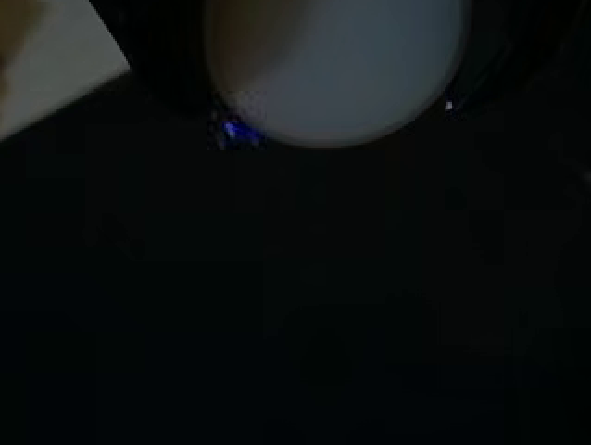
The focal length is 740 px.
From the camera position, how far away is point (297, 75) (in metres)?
0.091

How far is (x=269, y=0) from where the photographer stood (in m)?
0.086

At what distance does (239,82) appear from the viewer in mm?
92

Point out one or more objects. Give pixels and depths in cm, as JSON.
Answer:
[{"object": "pale bottle", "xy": [336, 13], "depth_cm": 8.7}]

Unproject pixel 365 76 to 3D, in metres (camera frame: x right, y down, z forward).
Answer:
(0.009, -0.018, 0.092)

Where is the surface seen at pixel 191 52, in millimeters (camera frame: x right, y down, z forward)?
(-13, -21, 90)

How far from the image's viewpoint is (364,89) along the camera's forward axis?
9.3 cm

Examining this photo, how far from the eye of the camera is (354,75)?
9.2 centimetres

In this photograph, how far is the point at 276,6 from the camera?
0.282 ft

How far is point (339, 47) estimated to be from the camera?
0.292 ft

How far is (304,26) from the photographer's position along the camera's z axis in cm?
8.7
